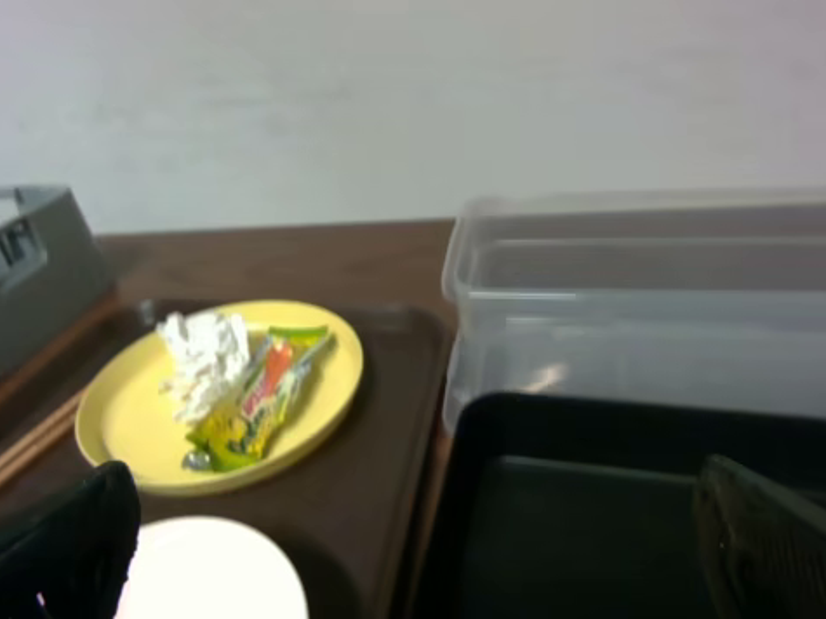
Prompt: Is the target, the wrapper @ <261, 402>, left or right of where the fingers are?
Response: left

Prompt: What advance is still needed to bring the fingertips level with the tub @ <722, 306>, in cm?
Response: 20.2 centimeters

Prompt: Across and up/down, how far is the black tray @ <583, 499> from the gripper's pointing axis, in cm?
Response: 9.1 centimeters right and 13.9 centimeters down

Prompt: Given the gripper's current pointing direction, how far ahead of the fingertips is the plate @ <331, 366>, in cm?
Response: 26.7 centimeters

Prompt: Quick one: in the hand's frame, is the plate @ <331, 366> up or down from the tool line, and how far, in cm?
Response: 13.1 centimeters down

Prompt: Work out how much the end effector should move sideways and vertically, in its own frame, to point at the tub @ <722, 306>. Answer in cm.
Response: 16.9 centimeters right and 5.5 centimeters down

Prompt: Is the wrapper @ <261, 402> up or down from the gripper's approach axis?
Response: down

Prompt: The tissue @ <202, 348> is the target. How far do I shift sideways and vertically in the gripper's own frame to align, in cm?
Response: 13.7 centimeters left and 11.4 centimeters down

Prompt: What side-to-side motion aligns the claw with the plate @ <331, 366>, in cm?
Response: 5.2 centimeters left

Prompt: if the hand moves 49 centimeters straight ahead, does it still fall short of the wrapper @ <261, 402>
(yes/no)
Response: no

